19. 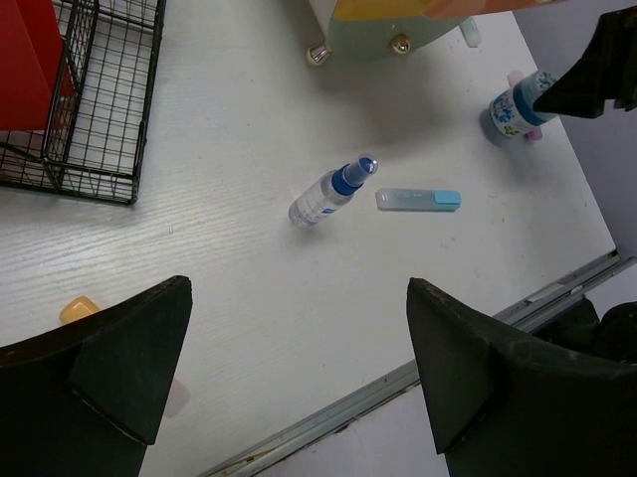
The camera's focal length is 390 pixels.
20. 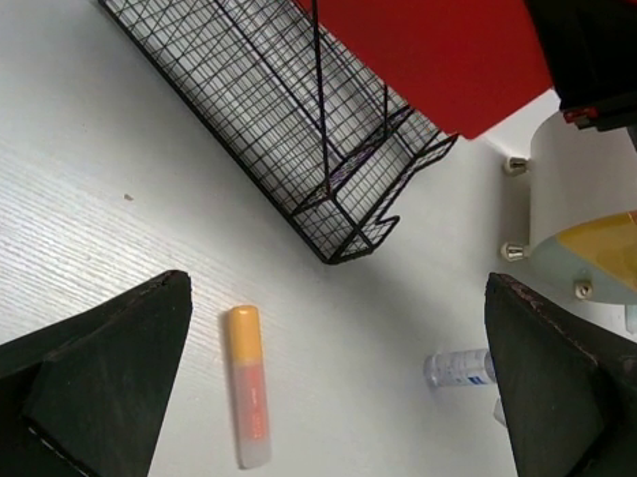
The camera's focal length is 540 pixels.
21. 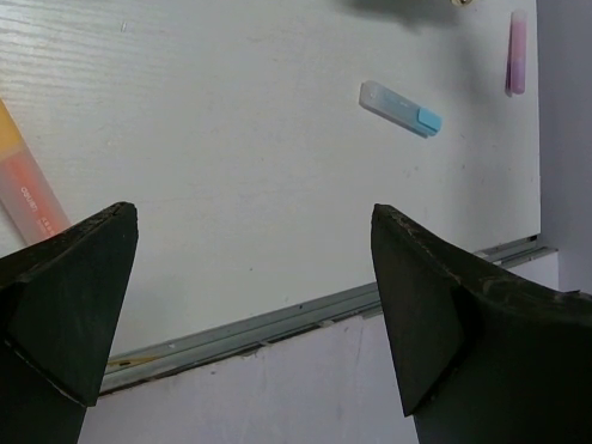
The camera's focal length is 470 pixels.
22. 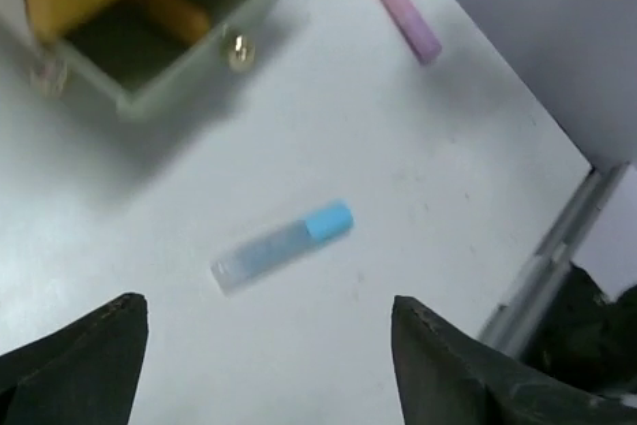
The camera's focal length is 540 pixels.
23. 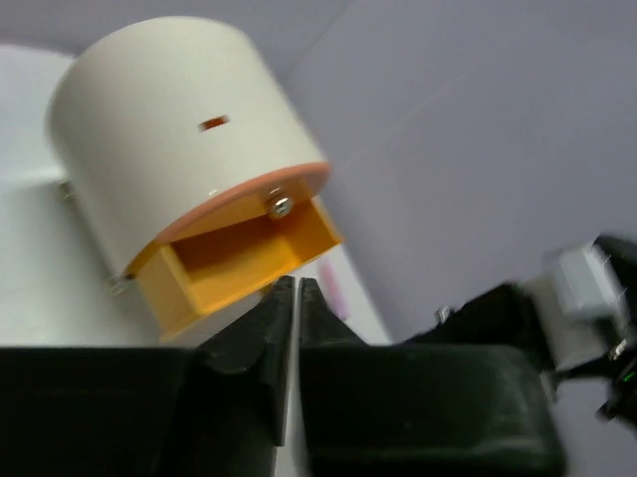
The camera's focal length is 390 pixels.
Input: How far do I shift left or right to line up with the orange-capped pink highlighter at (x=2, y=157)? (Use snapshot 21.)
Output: 12.8 centimetres left
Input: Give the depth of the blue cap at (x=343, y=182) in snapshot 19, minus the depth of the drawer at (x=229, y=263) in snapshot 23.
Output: -13.6 centimetres
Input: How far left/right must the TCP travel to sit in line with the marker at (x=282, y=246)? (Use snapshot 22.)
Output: 0.2 centimetres right
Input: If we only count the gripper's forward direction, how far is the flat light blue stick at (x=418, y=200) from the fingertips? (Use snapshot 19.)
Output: 24.9 centimetres
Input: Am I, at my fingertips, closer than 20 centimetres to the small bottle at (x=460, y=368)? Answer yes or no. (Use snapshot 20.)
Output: no
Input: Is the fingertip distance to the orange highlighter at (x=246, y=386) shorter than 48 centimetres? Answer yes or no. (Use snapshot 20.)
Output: yes
